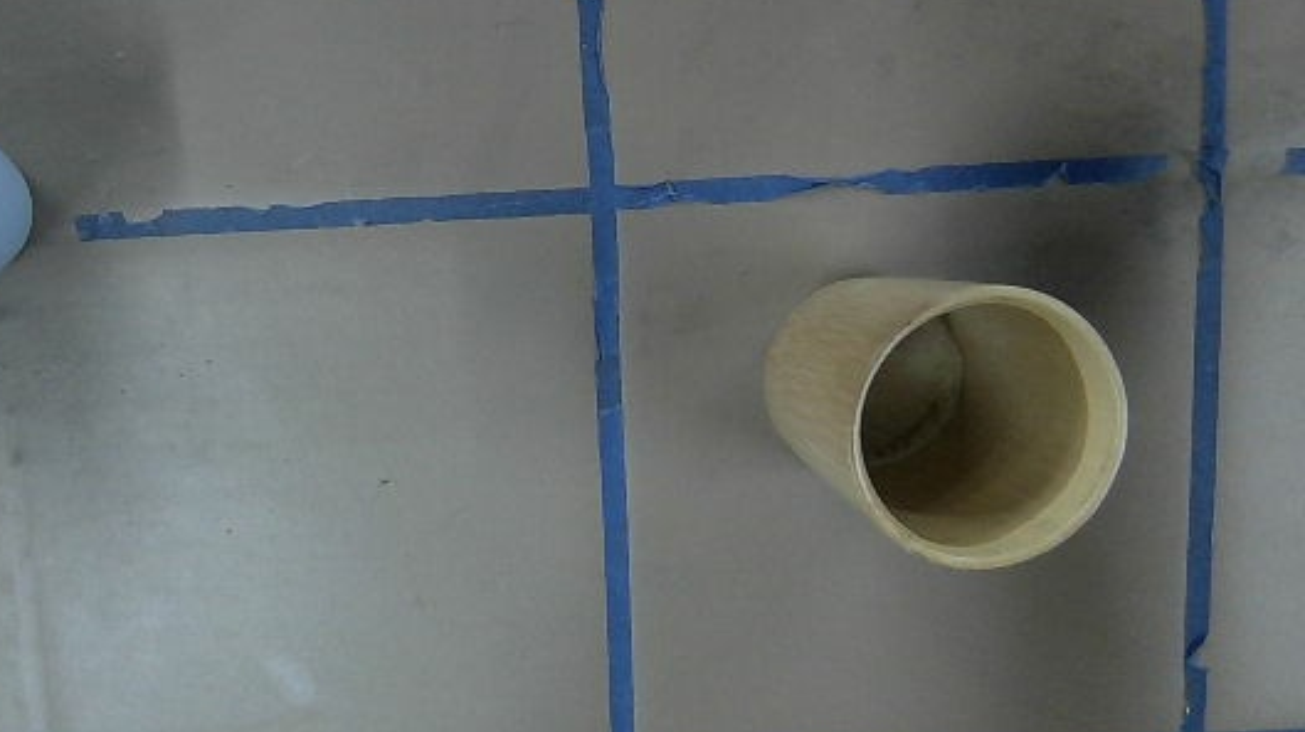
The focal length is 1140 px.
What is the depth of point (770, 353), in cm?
45.0
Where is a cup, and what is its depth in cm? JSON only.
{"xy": [963, 410], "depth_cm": 43.7}
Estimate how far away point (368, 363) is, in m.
0.459
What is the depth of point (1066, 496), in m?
0.339
